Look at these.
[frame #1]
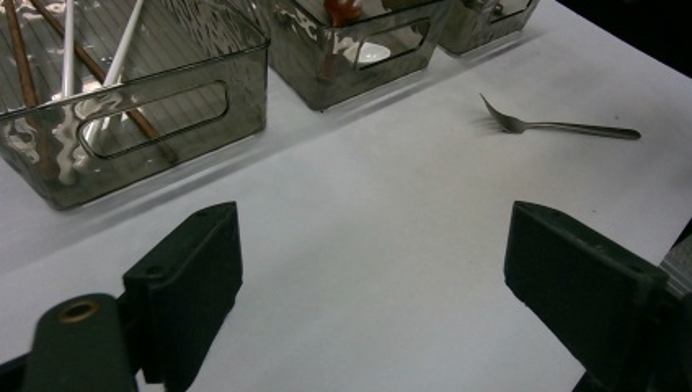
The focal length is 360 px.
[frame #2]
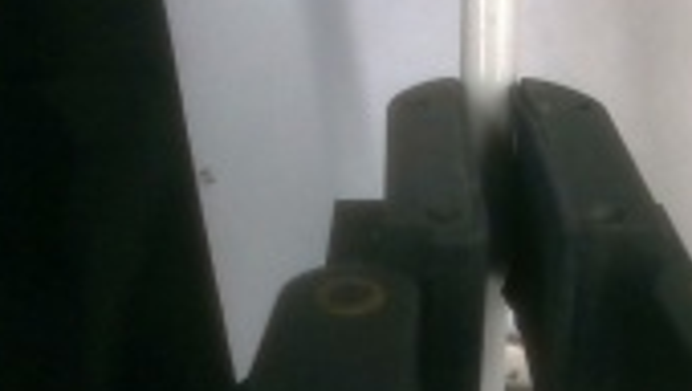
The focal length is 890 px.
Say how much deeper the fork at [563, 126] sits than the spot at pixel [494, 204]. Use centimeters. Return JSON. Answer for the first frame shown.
{"answer_cm": 7.2}
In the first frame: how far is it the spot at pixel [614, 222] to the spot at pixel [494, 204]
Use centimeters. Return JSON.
{"answer_cm": 10.7}
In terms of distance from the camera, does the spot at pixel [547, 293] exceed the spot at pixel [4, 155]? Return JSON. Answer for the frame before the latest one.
{"answer": false}
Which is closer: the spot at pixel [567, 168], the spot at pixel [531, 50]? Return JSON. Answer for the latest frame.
{"answer": "spot at pixel [567, 168]"}
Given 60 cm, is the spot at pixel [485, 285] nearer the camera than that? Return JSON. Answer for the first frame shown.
{"answer": true}
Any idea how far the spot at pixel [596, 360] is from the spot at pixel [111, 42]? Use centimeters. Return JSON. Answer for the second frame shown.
{"answer_cm": 17.0}
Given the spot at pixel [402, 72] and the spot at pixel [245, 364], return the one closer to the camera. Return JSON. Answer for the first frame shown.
{"answer": "spot at pixel [245, 364]"}
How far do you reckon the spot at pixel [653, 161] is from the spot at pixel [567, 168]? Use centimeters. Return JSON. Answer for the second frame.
{"answer_cm": 9.5}
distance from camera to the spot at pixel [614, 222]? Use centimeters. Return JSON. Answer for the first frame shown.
{"answer_cm": 29.2}
